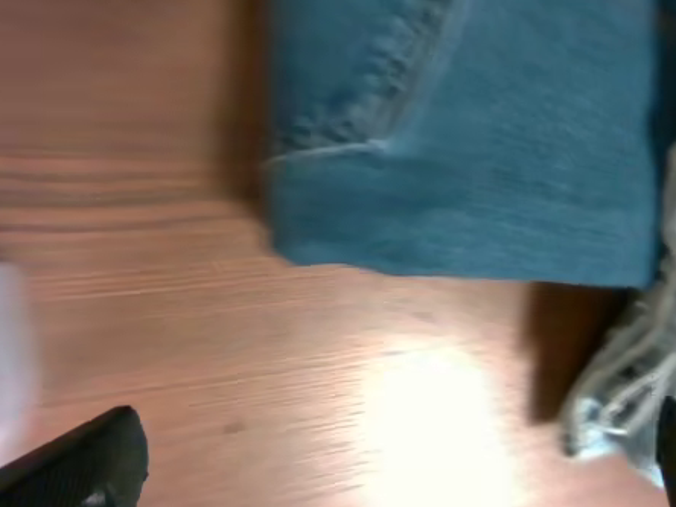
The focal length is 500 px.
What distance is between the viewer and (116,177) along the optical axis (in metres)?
0.201

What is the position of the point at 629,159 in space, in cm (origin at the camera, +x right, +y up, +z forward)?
(12.4, 4.0, 20.0)

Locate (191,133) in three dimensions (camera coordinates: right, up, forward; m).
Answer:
(-0.059, 0.049, 0.205)

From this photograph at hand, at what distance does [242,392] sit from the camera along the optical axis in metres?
0.232

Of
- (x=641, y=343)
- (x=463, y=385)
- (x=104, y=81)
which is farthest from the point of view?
(x=463, y=385)

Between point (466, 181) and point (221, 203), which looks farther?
point (221, 203)

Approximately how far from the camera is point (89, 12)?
0.188 metres

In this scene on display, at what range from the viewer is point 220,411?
0.230 m

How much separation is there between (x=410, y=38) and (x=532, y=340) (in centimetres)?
18.2

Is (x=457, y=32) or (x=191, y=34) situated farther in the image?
(x=191, y=34)

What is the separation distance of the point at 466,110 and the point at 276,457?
7.16 inches

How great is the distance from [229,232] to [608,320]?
22.6 centimetres

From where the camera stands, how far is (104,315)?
210 mm

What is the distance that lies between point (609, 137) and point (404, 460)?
0.190 metres

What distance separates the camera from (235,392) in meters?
0.231

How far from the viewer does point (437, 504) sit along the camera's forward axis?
0.275 m

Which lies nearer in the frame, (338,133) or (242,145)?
(338,133)

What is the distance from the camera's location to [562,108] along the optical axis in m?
0.185

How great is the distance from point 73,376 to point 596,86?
0.243 metres

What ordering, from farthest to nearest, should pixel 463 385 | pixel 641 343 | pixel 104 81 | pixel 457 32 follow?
pixel 463 385 → pixel 641 343 → pixel 104 81 → pixel 457 32

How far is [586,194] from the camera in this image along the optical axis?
19.4cm

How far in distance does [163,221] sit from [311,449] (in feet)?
0.429

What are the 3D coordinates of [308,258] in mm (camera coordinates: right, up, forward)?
(-11, -2, 185)
